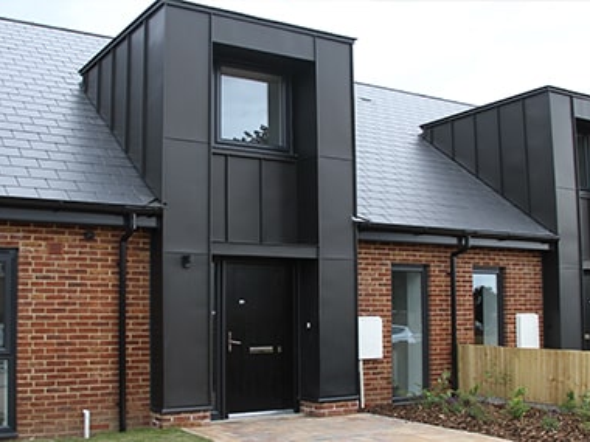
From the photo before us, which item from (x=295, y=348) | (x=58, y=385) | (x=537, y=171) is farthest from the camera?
(x=537, y=171)

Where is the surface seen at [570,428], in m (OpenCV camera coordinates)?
(3.21, 2.42, 9.70)

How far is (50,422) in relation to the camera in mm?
9198

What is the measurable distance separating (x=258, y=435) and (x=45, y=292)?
288 cm

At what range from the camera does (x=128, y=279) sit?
9.86 m

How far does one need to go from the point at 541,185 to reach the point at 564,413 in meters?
5.05

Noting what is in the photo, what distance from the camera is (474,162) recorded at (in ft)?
52.2

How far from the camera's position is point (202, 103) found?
1033 centimetres

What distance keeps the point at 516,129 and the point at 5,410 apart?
397 inches

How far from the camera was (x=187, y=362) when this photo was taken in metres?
9.72

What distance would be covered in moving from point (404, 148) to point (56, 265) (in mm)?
8276

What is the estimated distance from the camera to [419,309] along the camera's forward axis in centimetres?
1264

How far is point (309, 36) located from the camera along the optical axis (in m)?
11.4

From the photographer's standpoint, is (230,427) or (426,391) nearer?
(230,427)

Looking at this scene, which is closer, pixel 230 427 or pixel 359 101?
pixel 230 427

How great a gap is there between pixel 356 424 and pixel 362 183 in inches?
170

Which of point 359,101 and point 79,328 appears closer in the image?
point 79,328

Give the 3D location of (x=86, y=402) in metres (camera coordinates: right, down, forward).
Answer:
(-2.37, 2.06, 9.43)

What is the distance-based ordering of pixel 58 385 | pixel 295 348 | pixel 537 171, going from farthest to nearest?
1. pixel 537 171
2. pixel 295 348
3. pixel 58 385

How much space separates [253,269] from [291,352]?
125cm

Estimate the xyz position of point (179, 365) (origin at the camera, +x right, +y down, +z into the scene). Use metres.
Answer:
(-1.34, 1.68, 9.66)

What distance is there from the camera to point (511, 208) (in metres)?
14.7

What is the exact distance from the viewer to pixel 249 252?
34.5 feet
